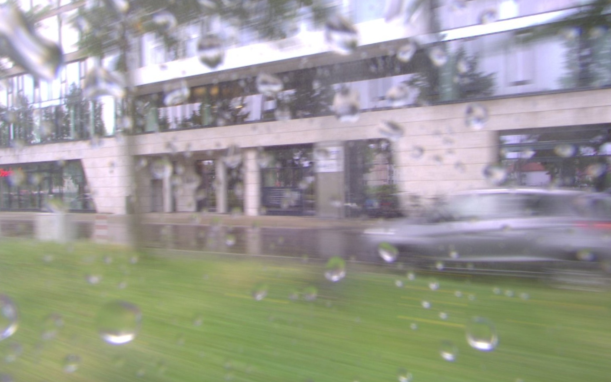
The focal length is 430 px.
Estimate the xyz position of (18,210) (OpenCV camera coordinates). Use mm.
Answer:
(-20854, 1328, 30935)

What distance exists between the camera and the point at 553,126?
15.6 m

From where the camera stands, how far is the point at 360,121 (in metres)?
19.1

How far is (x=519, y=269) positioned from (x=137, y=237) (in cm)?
572

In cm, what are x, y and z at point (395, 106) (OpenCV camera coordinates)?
(387, -350, 1843)

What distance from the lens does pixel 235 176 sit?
30.1m

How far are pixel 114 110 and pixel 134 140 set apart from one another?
22.5 meters

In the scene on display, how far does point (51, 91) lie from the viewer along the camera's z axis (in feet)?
97.6

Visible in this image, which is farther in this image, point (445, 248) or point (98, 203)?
point (98, 203)

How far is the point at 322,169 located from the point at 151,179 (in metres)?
13.5

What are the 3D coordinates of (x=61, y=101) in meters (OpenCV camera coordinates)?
(-16.83, -5.98, 29.46)

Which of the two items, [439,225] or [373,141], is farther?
[373,141]

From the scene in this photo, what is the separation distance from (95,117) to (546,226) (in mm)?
28104

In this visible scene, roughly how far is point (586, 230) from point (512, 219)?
3.02 feet

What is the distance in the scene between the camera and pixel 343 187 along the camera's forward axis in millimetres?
4423

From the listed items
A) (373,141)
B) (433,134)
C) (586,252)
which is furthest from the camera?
(373,141)

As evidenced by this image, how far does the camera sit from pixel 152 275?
19.5 feet

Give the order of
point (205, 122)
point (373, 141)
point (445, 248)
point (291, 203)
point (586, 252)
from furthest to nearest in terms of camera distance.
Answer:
point (205, 122) → point (291, 203) → point (373, 141) → point (445, 248) → point (586, 252)

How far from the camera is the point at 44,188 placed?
103 feet

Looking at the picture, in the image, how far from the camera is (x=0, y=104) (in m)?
13.4

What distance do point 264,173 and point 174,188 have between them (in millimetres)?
9242

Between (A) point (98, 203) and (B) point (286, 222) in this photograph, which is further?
(A) point (98, 203)

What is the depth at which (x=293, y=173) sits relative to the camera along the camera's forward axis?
25.7 metres
